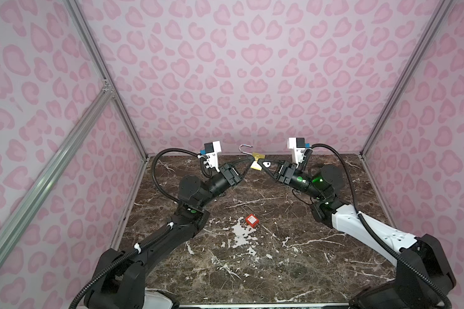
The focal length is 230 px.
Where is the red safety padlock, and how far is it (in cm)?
(251, 220), 96.0 cm
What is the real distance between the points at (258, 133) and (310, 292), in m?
0.736
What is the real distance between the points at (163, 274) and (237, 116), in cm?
73.5
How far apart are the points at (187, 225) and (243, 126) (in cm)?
68.2
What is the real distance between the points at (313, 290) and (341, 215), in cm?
38.0
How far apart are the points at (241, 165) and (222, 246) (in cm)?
43.3
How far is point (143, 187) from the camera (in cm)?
110.5
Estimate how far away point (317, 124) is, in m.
1.136
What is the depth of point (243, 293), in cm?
80.4
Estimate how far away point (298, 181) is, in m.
0.643
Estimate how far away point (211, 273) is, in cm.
84.6
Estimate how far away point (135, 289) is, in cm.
42.4
